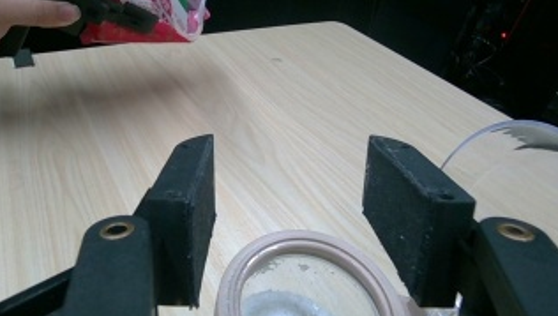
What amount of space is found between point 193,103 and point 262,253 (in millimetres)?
286

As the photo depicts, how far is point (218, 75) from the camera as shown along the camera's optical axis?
0.488 meters

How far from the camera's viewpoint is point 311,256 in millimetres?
191

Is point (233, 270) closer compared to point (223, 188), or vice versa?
point (233, 270)

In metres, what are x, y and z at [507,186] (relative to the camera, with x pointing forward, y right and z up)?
(0.161, 0.093, -0.011)

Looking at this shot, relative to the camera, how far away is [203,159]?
9.0 cm

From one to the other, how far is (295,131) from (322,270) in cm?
24.3

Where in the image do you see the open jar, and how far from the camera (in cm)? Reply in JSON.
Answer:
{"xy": [308, 300], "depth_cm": 19.1}

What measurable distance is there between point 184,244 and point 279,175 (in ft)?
0.942

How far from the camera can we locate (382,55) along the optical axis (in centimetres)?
62.5

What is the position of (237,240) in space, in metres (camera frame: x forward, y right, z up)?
(0.295, -0.032, -0.063)

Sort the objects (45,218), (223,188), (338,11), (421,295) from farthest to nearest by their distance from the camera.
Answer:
1. (338,11)
2. (223,188)
3. (45,218)
4. (421,295)

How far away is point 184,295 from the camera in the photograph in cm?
7.8

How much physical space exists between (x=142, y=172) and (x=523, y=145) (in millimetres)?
283

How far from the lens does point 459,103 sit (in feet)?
1.765

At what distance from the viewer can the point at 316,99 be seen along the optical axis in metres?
0.480

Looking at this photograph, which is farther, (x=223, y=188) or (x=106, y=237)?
(x=223, y=188)

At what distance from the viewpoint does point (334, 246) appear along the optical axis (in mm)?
188
